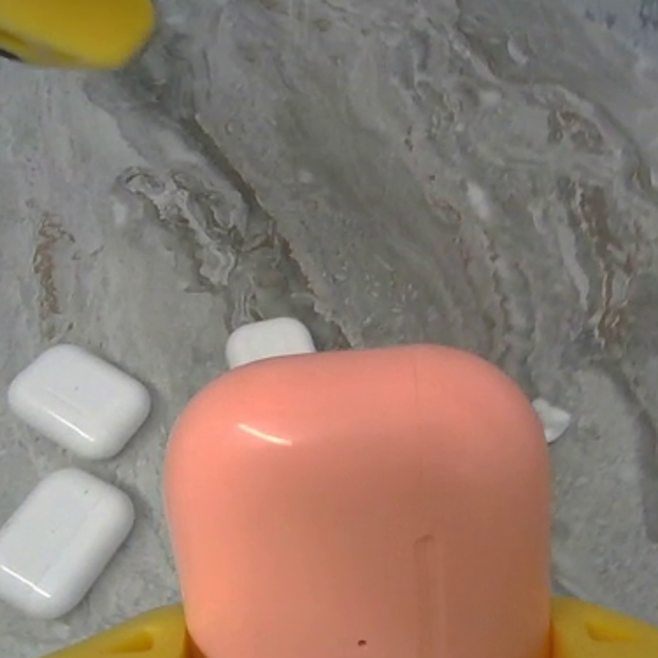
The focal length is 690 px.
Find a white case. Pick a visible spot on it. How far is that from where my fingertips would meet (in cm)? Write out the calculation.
Where the fingertips would meet: at (371, 639), depth ≈ 9.3 cm
White case: at (64, 536), depth ≈ 27.8 cm
Ahead = object depth − fingertip depth = 27.8 − 9.3 = 18.5 cm
Right of the fingertips ≈ -12.3 cm
Down from the fingertips ≈ 2.8 cm
Total distance = √(ahead² + right² + down²) = √(18.5² + (-12.3)² + 2.8²) = 22.4 cm
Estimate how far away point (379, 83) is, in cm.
49.8
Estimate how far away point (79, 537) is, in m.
0.279
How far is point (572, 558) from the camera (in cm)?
33.3
